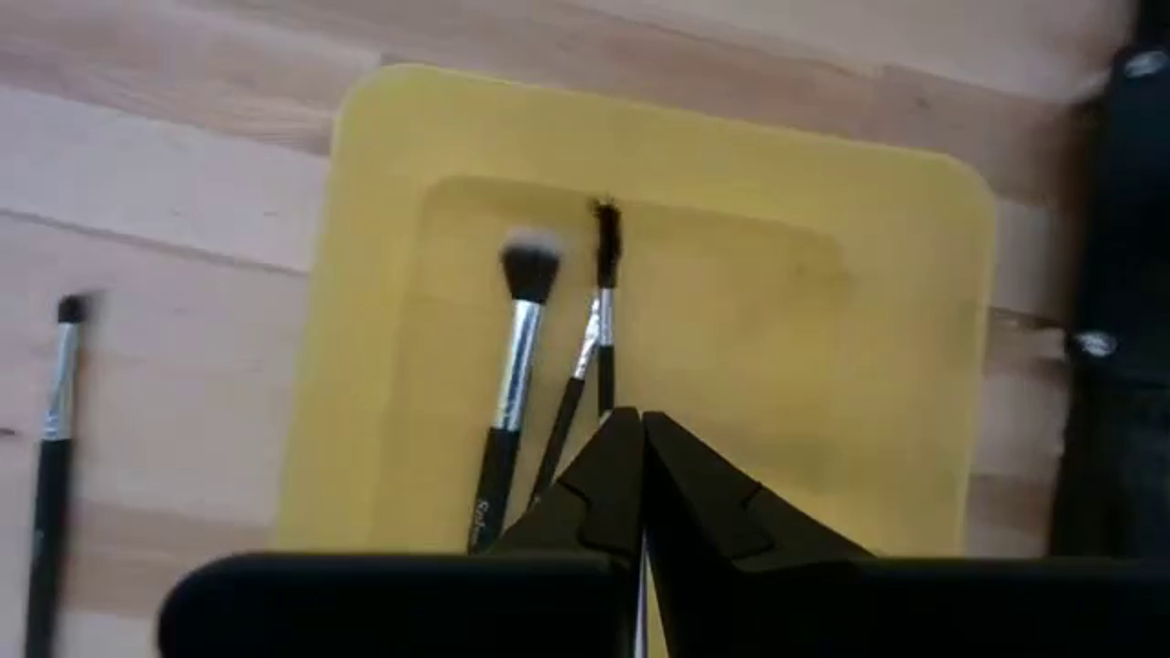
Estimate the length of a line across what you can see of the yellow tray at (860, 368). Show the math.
Actual size ≈ 26.7 cm
Opposite edges: (310, 302), (978, 380)
Size in the image = √((978 - 310)² + (380 - 302)²) = 673 px
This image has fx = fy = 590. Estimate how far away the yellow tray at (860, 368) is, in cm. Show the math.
Distance from the camera = focal length · actual size / size in the image = 590 · 26.7 / 673 = 23.4 cm
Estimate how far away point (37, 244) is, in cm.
21.2
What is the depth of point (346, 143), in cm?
22.3
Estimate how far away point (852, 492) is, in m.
0.23
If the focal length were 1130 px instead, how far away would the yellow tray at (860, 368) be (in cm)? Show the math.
Distance from the camera = focal length · actual size / size in the image = 1130 · 26.7 / 673 = 44.8 cm
